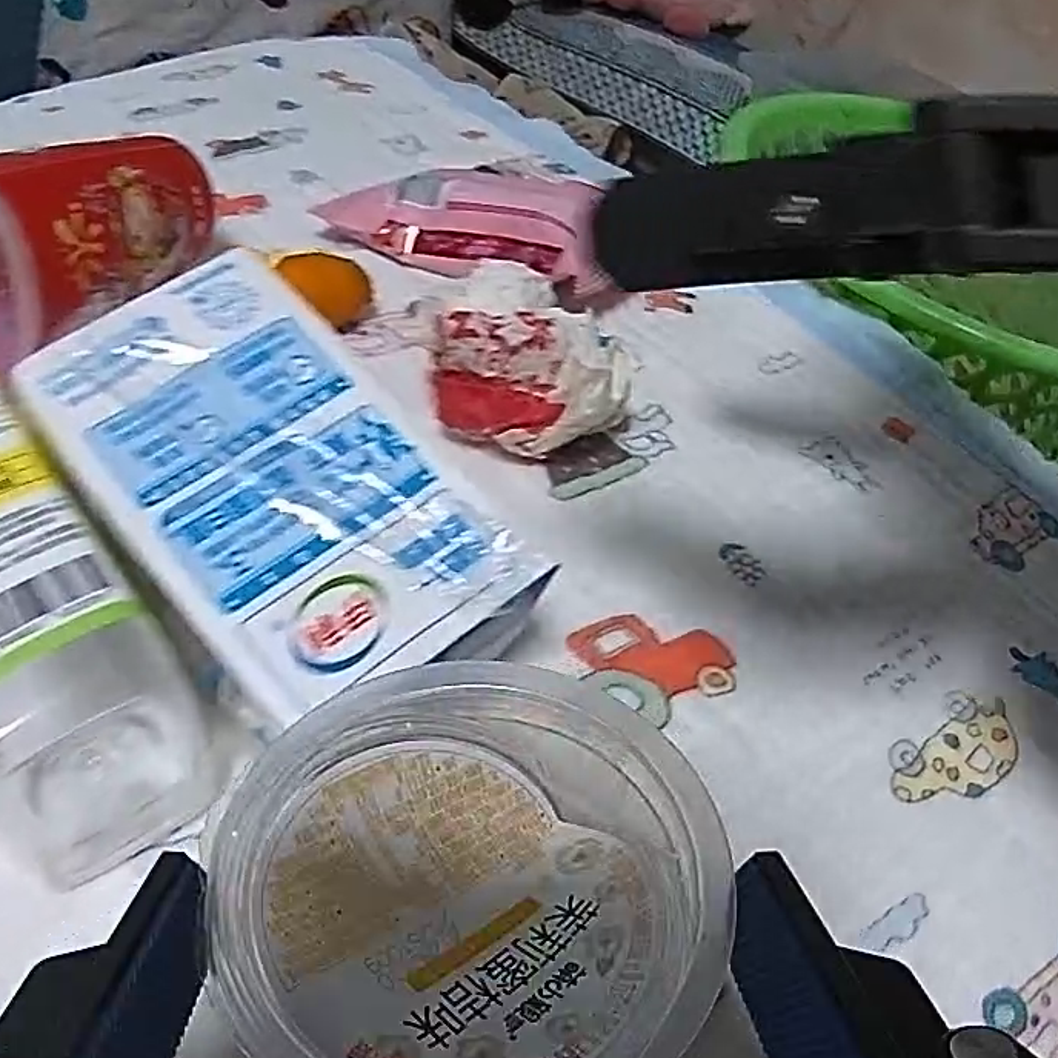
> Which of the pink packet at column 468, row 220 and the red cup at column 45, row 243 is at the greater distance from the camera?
It would be the pink packet.
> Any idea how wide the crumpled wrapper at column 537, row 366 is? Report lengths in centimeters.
Looks like 5.4 centimeters.
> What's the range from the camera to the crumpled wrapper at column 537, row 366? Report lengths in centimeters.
24.9 centimeters.
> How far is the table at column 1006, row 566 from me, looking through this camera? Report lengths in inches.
About 10.5 inches from the camera.
